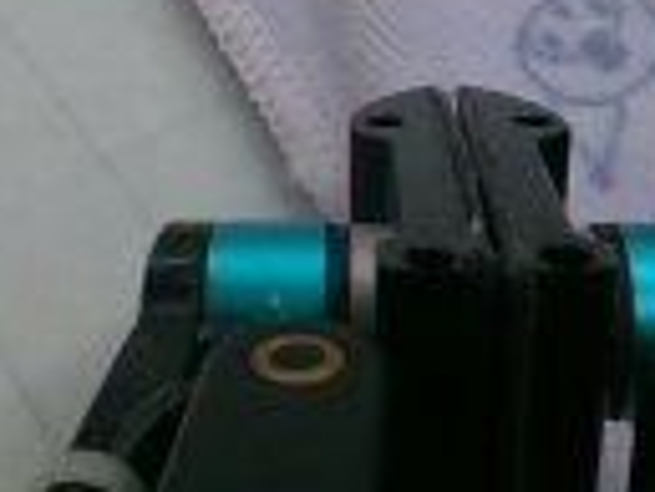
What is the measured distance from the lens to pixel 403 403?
81 millimetres

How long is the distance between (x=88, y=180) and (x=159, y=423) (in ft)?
0.178

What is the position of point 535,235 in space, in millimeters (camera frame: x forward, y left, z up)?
(81, -15, 1)

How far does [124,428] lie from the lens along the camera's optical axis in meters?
0.074

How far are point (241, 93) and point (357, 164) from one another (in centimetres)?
3.1

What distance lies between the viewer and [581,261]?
3.14 inches

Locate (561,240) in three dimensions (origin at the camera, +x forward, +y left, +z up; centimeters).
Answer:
(8.1, -1.7, 0.1)

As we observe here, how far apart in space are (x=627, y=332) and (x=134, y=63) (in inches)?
2.89

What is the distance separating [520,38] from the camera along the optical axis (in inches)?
5.12

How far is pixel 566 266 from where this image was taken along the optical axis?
0.080 meters

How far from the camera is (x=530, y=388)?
0.079 meters

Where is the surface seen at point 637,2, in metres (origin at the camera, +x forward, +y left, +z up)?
(0.140, -0.040, 0.032)

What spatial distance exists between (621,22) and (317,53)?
0.042 m

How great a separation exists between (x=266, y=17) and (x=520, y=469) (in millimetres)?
63

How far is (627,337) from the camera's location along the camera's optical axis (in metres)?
0.081

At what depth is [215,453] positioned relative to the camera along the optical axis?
0.065 meters

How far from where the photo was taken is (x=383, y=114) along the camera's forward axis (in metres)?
0.097

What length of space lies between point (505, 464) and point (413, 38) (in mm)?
56
